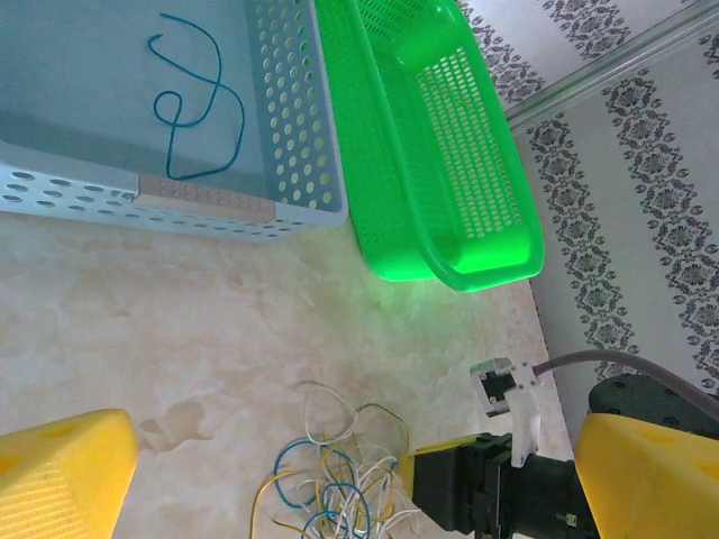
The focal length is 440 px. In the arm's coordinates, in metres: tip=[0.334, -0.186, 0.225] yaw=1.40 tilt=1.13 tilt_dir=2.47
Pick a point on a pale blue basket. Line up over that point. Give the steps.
Pale blue basket: pixel (202, 202)
Spot straight below the gripper: (64, 466)
Offset right in the picture ≈ 0.008 m
Offset up in the picture ≈ 0.125 m
Picture right, in the arm's axes = (cos(yaw), sin(yaw)) = (cos(1.40), sin(1.40)) = (0.170, 0.985)
Picture up, in the arm's axes = (-sin(yaw), cos(yaw)) = (-0.985, 0.170)
Move = offset right × picture right + offset up × picture up = 0.008 × (0.170, 0.985) + 0.125 × (-0.985, 0.170) = (-0.122, 0.029) m
Target = tip + move = (0.334, -0.186) + (-0.122, 0.029) = (0.212, -0.157) m
Length of the move = √((-0.122)² + 0.029²) = 0.125 m
Lined up before the move (within 0.02 m)? 0.125 ≥ 0.02, so no
